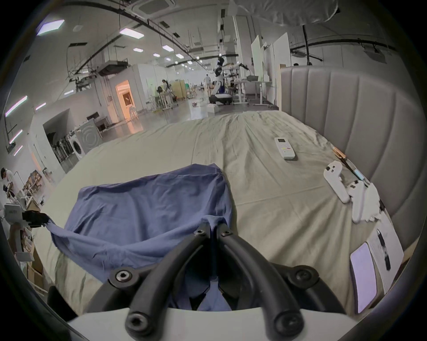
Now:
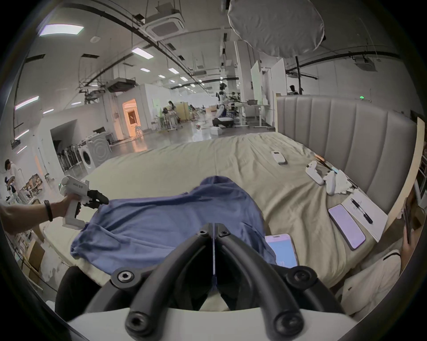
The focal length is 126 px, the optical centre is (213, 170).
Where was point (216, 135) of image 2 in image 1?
[213, 112]
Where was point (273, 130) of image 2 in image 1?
[276, 108]
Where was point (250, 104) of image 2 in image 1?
[251, 80]
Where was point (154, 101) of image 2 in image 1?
[149, 80]
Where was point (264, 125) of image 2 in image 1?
[265, 103]
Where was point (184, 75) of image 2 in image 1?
[180, 53]
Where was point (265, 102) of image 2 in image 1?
[266, 78]
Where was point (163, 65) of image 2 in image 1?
[156, 43]
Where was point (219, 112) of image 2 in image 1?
[216, 89]
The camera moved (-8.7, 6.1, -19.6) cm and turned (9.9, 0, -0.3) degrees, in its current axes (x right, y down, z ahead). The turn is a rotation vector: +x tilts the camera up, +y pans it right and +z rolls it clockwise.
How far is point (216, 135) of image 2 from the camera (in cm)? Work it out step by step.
Same point in image 1: (213, 112)
Lens distortion: too large to triangulate
Depth by eye ≈ 326.7 cm
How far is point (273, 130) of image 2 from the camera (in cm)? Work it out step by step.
Same point in image 1: (276, 108)
Lens distortion: too large to triangulate
Depth by eye ≈ 320.7 cm
